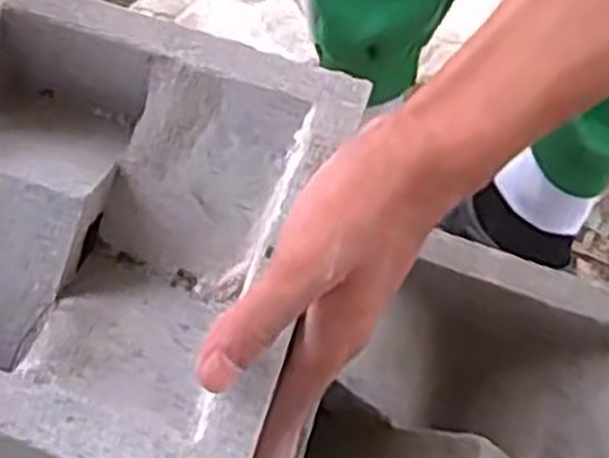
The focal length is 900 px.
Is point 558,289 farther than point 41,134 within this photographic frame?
Yes

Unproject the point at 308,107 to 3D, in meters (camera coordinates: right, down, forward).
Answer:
(0.002, -0.055, 0.406)

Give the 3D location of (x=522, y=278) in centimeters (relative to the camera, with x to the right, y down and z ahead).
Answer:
(11.5, 2.5, 50.8)

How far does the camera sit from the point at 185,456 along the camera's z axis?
33.6 centimetres

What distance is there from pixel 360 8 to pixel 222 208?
0.324 metres

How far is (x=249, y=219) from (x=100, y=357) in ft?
0.324

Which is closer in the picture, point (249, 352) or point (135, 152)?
point (249, 352)

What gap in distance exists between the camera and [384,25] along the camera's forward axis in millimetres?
696

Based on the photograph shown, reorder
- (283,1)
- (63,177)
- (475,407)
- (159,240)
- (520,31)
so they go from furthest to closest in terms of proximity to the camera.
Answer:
(283,1) → (475,407) → (159,240) → (63,177) → (520,31)

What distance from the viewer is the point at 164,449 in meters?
0.336

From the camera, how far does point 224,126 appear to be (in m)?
0.412

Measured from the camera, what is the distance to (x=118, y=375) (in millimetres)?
356

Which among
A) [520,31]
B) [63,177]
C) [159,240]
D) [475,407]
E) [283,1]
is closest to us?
[520,31]

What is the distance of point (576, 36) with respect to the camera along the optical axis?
309mm

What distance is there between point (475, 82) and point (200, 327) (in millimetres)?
162

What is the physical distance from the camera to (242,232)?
42.4 cm

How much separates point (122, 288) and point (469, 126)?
178 millimetres

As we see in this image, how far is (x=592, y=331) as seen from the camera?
502 mm

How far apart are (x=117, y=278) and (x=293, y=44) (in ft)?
2.048

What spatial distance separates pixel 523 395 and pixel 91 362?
0.810ft

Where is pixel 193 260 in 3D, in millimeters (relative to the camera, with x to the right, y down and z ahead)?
(-53, 15, 428)

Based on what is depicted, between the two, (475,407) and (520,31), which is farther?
(475,407)

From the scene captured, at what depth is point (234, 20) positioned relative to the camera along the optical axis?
991 millimetres
